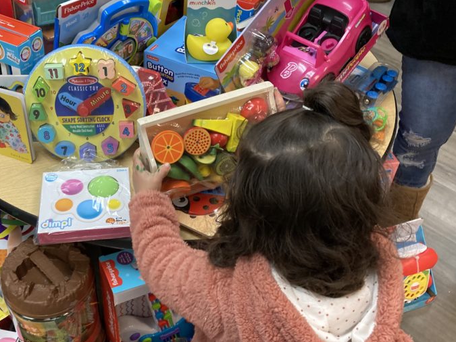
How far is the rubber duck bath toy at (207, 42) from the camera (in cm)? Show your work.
Opposite edges: (185, 40), (231, 40)
Physical size ≈ 10.0 cm
Size in the image = 231 - 185 = 46 px
Focal length ≈ 570 px
Distance from the camera = focal length · physical size / size in the image = 570 · 10.0 / 46 = 123.9 cm
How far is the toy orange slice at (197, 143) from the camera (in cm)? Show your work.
Opposite edges: (197, 126), (197, 156)
Physical size ≈ 5.5 cm
Size in the image = 156 - 126 = 30 px
Distance from the camera = focal length · physical size / size in the image = 570 · 5.5 / 30 = 104.5 cm
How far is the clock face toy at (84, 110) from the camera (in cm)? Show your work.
Opposite edges: (25, 102), (146, 102)
Physical size ≈ 23.7 cm
Size in the image = 146 - 25 = 121 px
Distance from the camera = focal length · physical size / size in the image = 570 · 23.7 / 121 = 111.6 cm
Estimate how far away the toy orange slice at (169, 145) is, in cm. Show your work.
Opposite edges: (167, 129), (167, 163)
Physical size ≈ 6.2 cm
Size in the image = 163 - 129 = 34 px
Distance from the camera = focal length · physical size / size in the image = 570 · 6.2 / 34 = 103.9 cm
